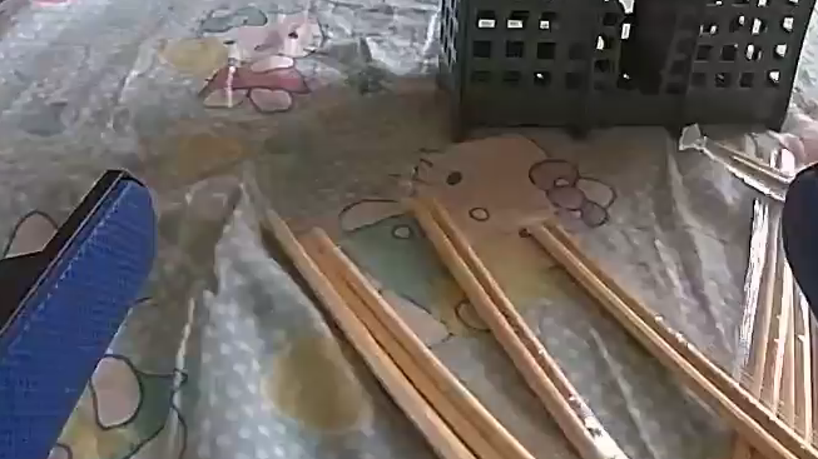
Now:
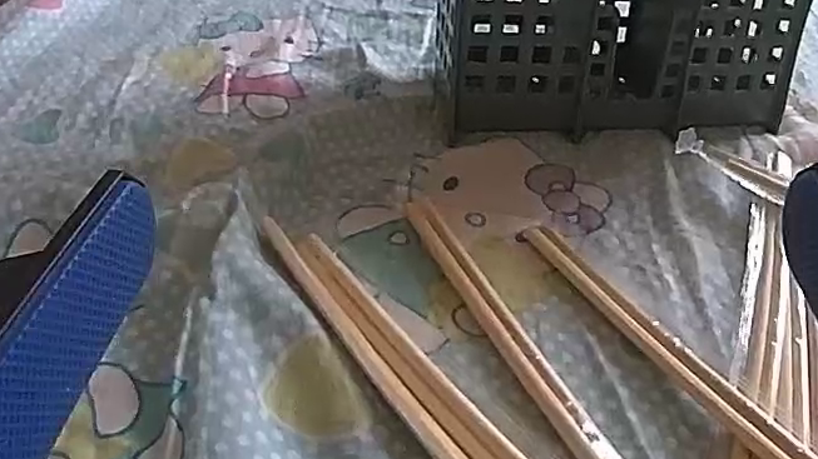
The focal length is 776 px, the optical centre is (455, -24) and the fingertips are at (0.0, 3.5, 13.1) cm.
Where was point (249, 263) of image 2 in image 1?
[253, 256]
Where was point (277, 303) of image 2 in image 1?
[281, 296]
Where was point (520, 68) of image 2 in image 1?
[525, 63]
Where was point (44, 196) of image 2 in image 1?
[49, 188]
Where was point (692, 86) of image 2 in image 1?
[696, 83]
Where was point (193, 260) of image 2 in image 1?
[197, 253]
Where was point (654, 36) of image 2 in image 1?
[659, 33]
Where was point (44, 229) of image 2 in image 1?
[47, 223]
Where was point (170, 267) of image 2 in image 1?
[174, 259]
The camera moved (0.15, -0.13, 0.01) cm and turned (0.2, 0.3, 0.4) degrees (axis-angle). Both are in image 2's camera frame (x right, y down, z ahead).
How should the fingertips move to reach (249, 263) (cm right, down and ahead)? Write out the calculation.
Match in image 1: (253, 256)
Lens distortion: too large to triangulate
Depth ≈ 22.3 cm
Right of the camera ≈ -6.4 cm
Down from the camera ≈ 9.0 cm
Offset = (right, down, depth) − fingertips = (-6.4, 9.0, 22.3) − (0.0, 3.5, 13.1) = (-6.4, 5.5, 9.2) cm
Is that point where the fingertips would close? no
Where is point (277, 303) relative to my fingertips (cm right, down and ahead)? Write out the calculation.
Match in image 1: (281, 296)
Lens distortion: too large to triangulate
Depth ≈ 21.3 cm
Right of the camera ≈ -5.3 cm
Down from the camera ≈ 9.8 cm
Offset = (right, down, depth) − fingertips = (-5.3, 9.8, 21.3) − (0.0, 3.5, 13.1) = (-5.3, 6.3, 8.2) cm
Is that point where the fingertips would close? no
